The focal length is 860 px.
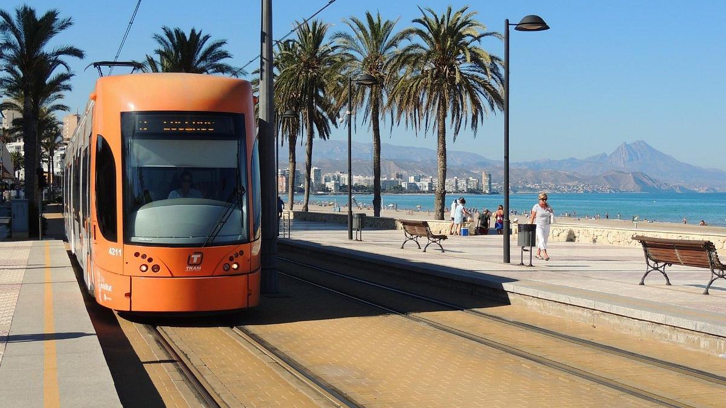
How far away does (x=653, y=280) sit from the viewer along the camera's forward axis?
16578 millimetres

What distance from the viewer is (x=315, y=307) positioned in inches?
549

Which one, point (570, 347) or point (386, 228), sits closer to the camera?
point (570, 347)

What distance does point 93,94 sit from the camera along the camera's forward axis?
1261 centimetres

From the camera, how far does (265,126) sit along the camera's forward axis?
14180mm

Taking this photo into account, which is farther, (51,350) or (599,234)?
(599,234)

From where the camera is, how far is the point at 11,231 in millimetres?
33062

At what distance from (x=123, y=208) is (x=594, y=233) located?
878 inches

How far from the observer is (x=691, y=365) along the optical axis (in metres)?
9.30

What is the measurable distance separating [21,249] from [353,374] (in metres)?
20.5

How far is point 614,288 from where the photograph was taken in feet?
48.4

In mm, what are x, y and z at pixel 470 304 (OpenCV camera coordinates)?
(1832, 1713, 14641)

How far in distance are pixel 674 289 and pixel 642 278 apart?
978 millimetres

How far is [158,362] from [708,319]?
6.56 meters

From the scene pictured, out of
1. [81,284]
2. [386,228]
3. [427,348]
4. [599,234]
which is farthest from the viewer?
[386,228]

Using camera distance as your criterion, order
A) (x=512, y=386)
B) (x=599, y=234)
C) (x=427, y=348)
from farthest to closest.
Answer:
(x=599, y=234) > (x=427, y=348) > (x=512, y=386)

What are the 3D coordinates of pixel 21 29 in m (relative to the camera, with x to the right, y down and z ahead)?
(-16.60, -8.50, 41.72)

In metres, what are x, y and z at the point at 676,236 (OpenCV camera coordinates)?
(9.58, 0.98, 26.27)

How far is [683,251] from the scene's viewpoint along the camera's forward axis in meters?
14.3

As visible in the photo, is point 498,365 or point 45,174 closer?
point 498,365

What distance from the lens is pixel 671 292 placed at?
14.3 metres

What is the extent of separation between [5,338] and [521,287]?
7949mm

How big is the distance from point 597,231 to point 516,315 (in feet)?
59.2
